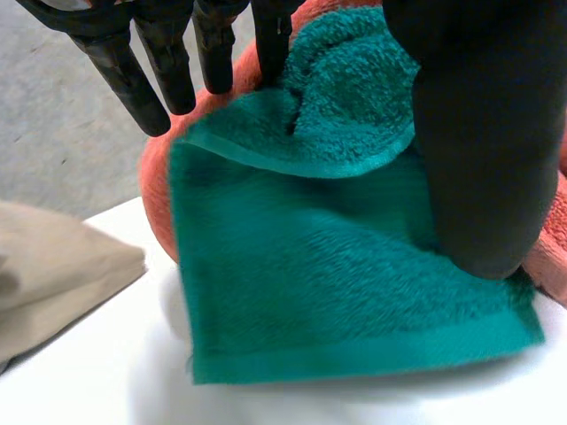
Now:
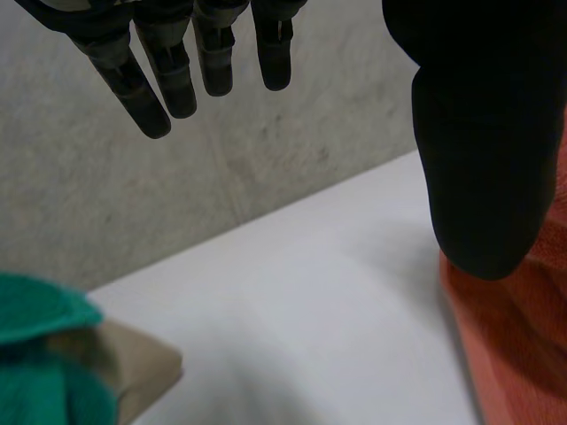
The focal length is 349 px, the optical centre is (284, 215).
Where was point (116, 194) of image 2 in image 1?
[71, 135]
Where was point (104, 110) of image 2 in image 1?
[51, 46]
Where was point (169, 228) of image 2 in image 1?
[128, 172]
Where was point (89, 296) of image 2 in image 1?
hidden
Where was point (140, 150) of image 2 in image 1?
[93, 91]
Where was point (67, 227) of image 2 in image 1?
[20, 168]
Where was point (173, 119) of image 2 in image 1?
hidden
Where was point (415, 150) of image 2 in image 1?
hidden
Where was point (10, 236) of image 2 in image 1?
out of view
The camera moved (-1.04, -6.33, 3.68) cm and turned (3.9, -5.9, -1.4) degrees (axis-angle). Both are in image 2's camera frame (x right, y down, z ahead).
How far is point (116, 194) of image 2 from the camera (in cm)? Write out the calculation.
In image 1: (71, 135)
Lens distortion: small
Corrected for the turn = (71, 135) rotated by (-3.9, 5.9, 1.4) degrees = (121, 159)
Shift in y = 159 - 194 = -35 px
Pixels from centre = 159 - 215 = -56 px
Depth = (focal length * move down - pixels from centre * move ahead) / shift = (349 * (-6.33) - (-56) * 3.68) / (-35) = (-2209.17 - (-206.08)) / (-35) = -2003.09 / (-35) = 57.2 cm
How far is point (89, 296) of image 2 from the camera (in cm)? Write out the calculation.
In image 1: hidden, so can't triangulate
Depth by eye ≈ 55.9 cm
